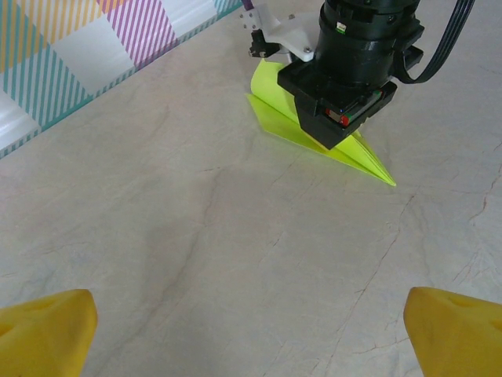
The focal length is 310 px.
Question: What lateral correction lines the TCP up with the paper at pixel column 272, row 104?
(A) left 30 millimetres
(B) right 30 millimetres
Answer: (B)

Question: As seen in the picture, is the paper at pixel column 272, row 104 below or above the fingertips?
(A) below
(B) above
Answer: (B)

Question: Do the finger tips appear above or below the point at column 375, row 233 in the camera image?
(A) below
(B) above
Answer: (A)

